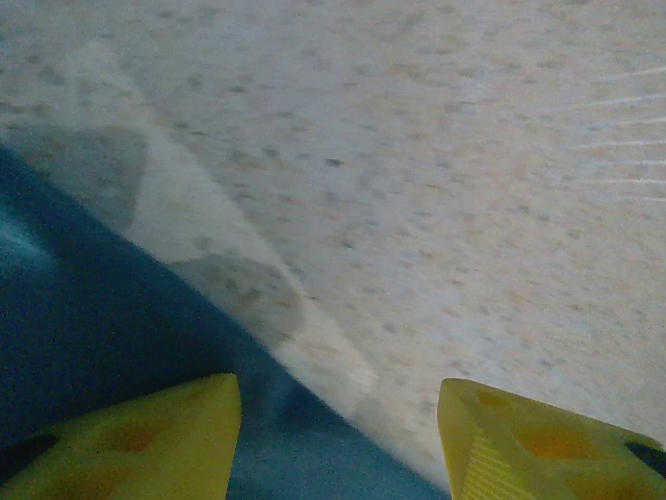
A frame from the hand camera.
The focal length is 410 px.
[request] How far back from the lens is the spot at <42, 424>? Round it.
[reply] Approximately 3 in.
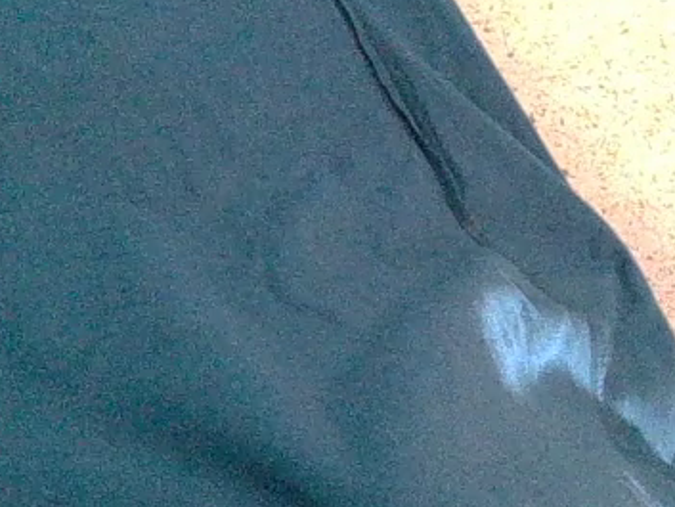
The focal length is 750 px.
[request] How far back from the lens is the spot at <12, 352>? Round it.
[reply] Approximately 10 in.
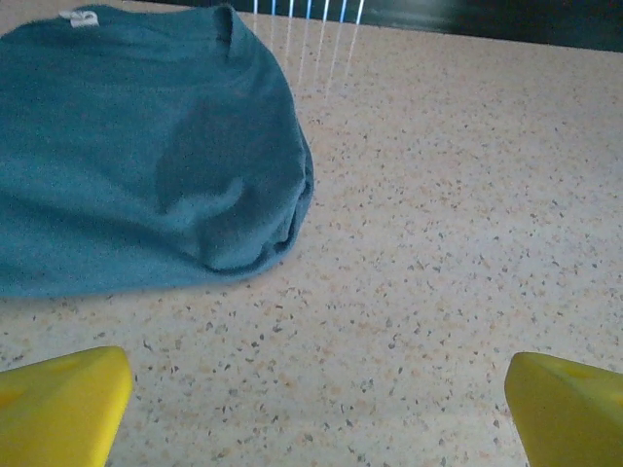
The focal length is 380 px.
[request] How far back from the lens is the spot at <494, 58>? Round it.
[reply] Approximately 16 in.
